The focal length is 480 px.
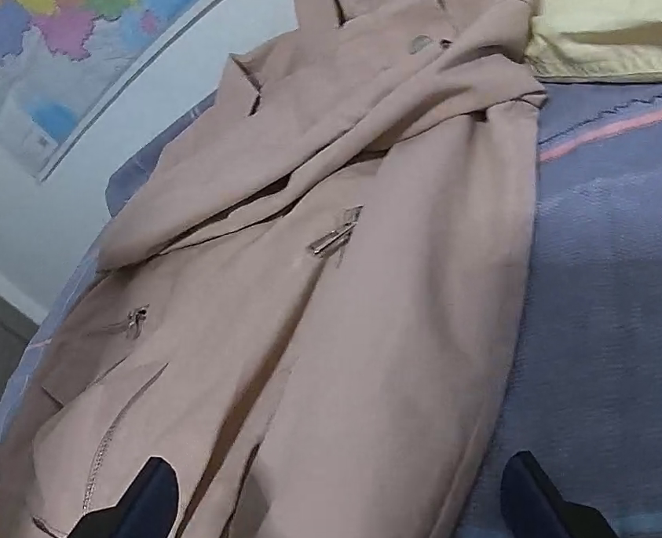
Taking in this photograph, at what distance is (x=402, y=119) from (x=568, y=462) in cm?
16.9

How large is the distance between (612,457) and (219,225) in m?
0.266

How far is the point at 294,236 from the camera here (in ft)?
0.771

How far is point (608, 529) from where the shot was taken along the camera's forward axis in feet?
0.235

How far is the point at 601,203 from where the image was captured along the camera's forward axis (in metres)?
0.148

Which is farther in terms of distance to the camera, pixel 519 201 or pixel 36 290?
pixel 36 290

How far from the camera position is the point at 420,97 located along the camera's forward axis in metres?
0.216

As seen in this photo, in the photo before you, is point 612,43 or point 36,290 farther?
point 36,290

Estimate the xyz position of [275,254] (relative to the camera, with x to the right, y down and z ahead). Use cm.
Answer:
(-2.7, -0.7, 23.4)

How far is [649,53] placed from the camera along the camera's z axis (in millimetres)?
159

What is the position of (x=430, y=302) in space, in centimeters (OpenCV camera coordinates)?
(3.0, 1.0, 14.3)

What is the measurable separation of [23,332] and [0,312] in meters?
0.110

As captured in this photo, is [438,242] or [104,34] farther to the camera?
[104,34]

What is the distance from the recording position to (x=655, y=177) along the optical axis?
13.9 cm

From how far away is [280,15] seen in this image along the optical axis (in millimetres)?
548

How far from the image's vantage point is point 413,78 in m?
0.223

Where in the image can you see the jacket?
(302, 316)

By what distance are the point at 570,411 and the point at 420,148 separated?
0.423 feet
